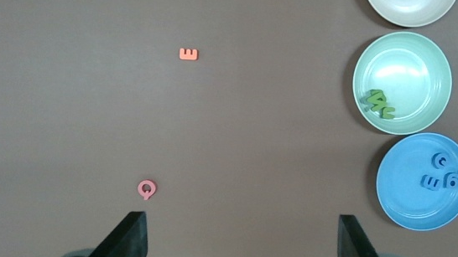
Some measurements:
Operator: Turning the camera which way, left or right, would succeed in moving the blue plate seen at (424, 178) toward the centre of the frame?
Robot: Right
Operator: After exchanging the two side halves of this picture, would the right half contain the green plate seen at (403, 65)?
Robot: No
